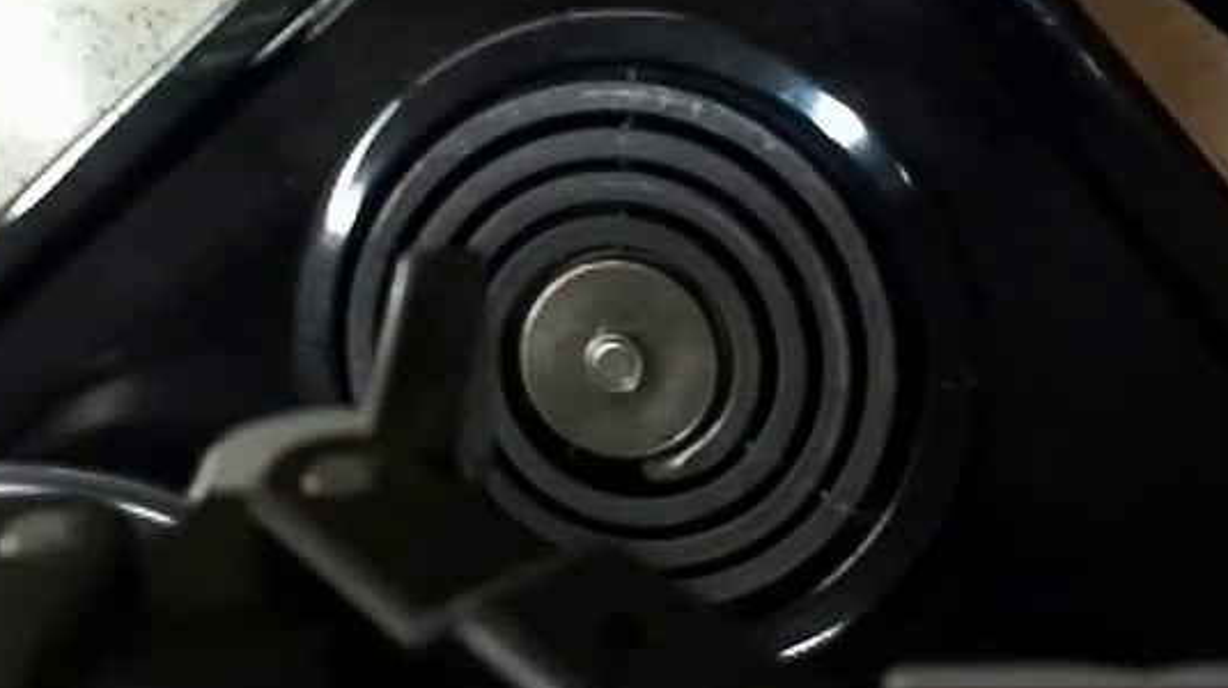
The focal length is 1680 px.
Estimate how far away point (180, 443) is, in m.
0.489
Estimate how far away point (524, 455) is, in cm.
46.3
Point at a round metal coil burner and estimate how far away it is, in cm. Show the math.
Location: (714, 402)
Edges: (383, 114), (945, 488)
Apparent size = √((945 - 383)² + (488 - 114)²) = 675 px
True size ≈ 18.2 cm
Distance from the camera = focal length · true size / apparent size = 1680 · 18.2 / 675 = 45.3 cm
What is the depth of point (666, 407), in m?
0.455
